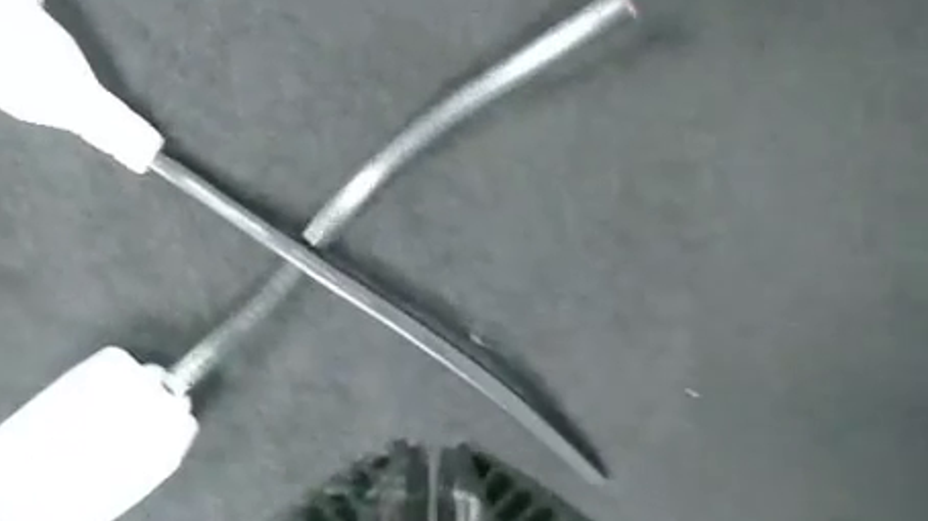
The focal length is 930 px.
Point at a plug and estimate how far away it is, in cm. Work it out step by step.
Position in the image: (23, 45)
Edges: (6, 113), (48, 13)
Size in the image = √((48 - 6)² + (113 - 13)²) = 108 px
Real size ≈ 2.3 cm
Depth = focal length · real size / size in the image = 930 · 2.3 / 108 = 19.8 cm
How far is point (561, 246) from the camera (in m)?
0.20
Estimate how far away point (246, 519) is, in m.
0.24
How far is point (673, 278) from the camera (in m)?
0.20
